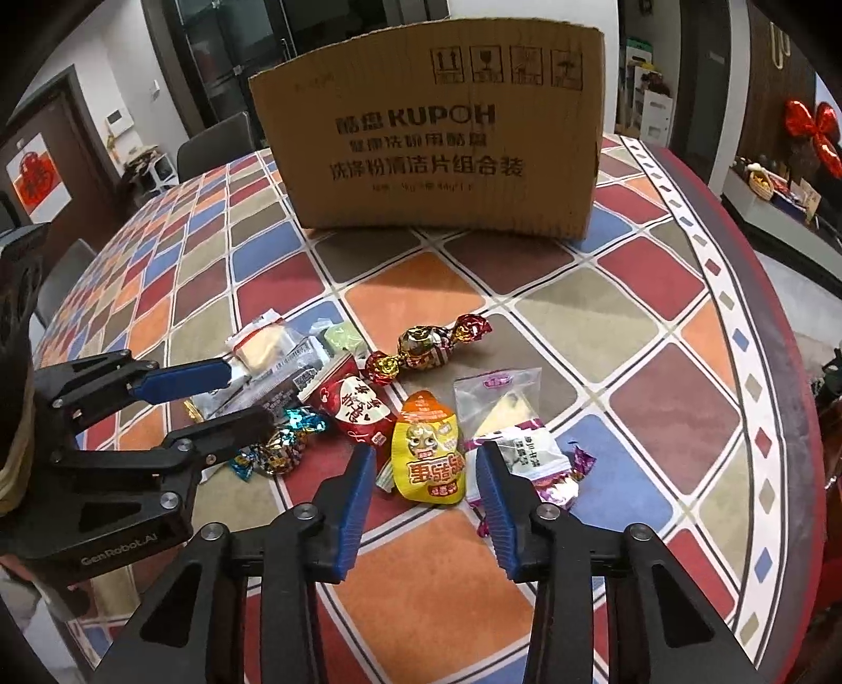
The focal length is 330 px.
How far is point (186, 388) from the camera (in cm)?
13.7
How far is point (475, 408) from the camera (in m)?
0.140
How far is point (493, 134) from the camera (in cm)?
15.0
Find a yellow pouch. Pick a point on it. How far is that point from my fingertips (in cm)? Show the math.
Where the fingertips would meet: at (428, 451), depth ≈ 12.9 cm
Yellow pouch: at (431, 453), depth ≈ 12.2 cm
Ahead = object depth − fingertip depth = 12.2 − 12.9 = -0.7 cm
Right of the fingertips ≈ 0.1 cm
Down from the fingertips ≈ -0.2 cm
Total distance = √(ahead² + right² + down²) = √((-0.7)² + 0.1² + (-0.2)²) = 0.7 cm
